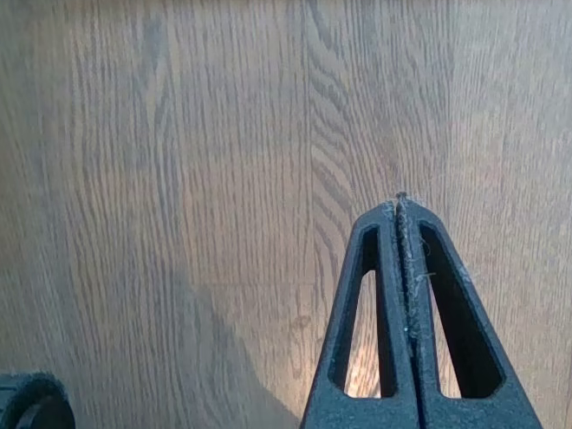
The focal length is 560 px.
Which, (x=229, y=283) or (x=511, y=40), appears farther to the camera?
(x=229, y=283)

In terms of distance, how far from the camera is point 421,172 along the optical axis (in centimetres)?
49.3

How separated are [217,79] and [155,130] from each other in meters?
0.074

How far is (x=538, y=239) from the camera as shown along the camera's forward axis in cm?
48.5

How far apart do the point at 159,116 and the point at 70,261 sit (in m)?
0.167

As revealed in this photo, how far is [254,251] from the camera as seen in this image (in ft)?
1.740

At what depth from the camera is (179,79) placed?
51.2 centimetres

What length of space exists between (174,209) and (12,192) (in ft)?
0.502

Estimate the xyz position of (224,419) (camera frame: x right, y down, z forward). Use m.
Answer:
(-0.062, 0.209, 0.567)

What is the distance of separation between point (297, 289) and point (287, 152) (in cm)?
12.9

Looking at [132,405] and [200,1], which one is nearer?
[200,1]

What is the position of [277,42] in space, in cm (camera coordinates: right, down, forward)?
(-0.6, -14.8, 49.3)

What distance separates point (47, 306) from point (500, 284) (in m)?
0.438

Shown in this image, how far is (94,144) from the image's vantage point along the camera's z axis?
0.535 meters

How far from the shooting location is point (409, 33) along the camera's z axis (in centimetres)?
47.4

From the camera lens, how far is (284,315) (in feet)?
1.762

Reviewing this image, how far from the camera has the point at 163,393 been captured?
0.572 metres

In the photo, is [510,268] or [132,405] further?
[132,405]

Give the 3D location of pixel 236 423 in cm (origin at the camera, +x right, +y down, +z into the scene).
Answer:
(-5.0, 21.3, 56.5)

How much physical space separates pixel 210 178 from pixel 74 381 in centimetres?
25.5

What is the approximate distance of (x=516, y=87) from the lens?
1.535 feet
